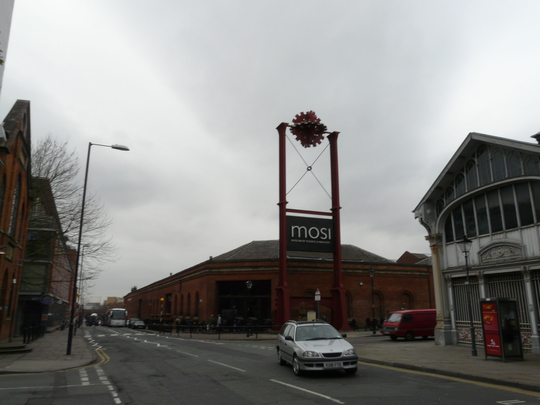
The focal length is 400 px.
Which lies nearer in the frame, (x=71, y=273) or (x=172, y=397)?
(x=172, y=397)

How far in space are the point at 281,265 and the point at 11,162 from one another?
60.5 feet

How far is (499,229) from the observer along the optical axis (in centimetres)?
1638

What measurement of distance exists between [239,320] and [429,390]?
3005 centimetres

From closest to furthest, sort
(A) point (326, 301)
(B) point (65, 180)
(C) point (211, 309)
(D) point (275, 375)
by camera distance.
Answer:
(D) point (275, 375), (B) point (65, 180), (A) point (326, 301), (C) point (211, 309)

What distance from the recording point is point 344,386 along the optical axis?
9375 mm

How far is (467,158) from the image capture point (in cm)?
1819

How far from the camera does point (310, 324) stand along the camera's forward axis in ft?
40.4

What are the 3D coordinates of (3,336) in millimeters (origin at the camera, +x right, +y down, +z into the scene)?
(-13813, 6934, 20797)

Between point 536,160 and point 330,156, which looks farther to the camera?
point 330,156

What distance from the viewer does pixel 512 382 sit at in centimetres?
936

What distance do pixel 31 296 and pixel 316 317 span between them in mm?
22674

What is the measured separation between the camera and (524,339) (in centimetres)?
1502

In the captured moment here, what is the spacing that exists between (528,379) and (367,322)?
28756mm

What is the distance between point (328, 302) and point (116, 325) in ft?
154

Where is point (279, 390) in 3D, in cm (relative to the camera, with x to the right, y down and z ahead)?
(21, 423, 906)

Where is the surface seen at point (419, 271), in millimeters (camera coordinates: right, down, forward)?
(16149, 7402, 43250)

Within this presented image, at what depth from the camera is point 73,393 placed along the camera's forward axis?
9078mm

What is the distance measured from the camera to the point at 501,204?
1634 cm

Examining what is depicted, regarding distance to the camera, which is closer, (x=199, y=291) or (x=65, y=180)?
(x=65, y=180)

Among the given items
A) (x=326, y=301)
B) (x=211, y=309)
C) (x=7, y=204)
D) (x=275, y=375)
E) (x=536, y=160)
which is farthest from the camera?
(x=211, y=309)

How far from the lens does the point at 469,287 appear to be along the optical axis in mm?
16078

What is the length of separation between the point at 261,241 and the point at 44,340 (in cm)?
2695
